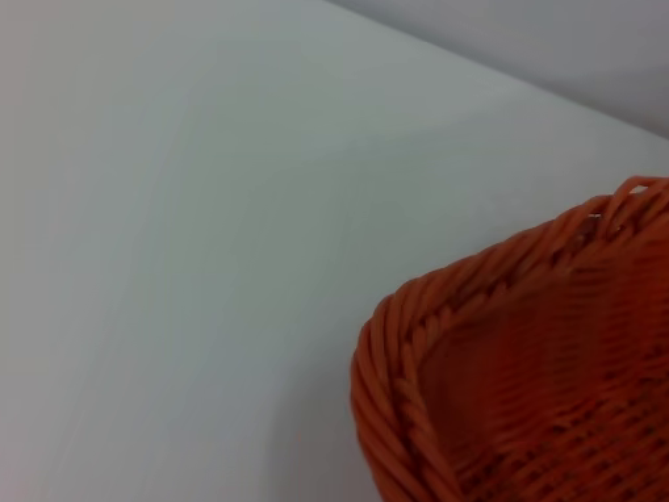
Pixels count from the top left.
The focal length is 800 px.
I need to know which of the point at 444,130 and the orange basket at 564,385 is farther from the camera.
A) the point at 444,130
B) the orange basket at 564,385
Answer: A
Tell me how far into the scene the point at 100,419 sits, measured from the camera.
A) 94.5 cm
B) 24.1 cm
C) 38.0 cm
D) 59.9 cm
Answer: B
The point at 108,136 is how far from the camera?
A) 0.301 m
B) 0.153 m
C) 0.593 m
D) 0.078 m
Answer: A
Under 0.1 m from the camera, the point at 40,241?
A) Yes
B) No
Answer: B
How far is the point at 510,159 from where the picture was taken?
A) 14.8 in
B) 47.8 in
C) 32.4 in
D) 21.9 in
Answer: A
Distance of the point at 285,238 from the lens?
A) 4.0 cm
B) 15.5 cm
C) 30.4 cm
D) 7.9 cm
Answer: C
